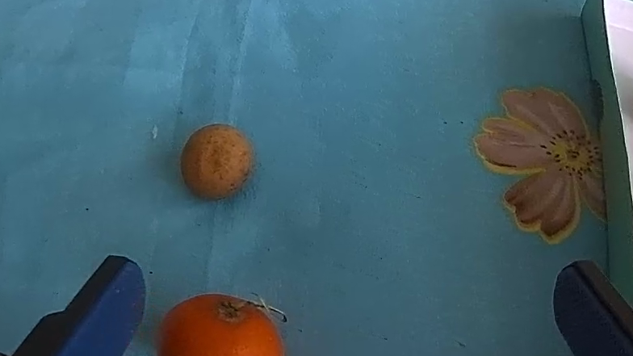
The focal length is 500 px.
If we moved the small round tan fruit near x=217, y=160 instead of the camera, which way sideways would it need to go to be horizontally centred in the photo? Right
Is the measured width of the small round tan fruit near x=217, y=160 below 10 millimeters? No
